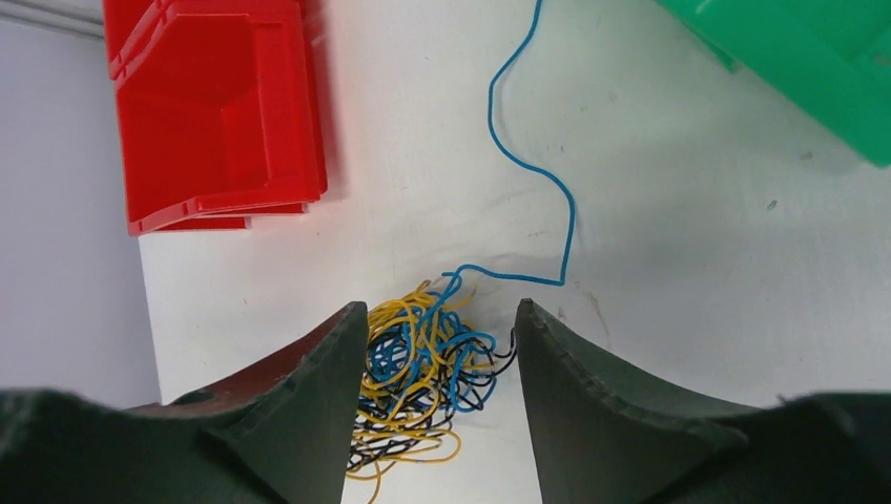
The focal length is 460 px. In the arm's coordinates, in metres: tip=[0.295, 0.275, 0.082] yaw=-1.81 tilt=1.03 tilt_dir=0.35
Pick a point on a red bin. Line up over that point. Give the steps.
Red bin: at (208, 57)
Where the gripper would land: (548, 286)
Gap right in the picture: about -0.227 m
Gap up in the picture: about 0.138 m
Picture right, in the arm's axes = (cos(yaw), sin(yaw)) = (cos(-1.81), sin(-1.81)) = (-0.237, -0.972)
Picture up, in the arm's axes = (-sin(yaw), cos(yaw)) = (0.972, -0.237)
Move = gap right * picture right + gap up * picture up = -0.227 * (-0.237, -0.972) + 0.138 * (0.972, -0.237) = (0.188, 0.188) m
Goal = tip + move = (0.295, 0.275) + (0.188, 0.188) = (0.483, 0.463) m
Length of the move = sqrt(0.188^2 + 0.188^2) = 0.266 m
Lined up to begin with (within 0.02 m)? 0.266 >= 0.02, so no
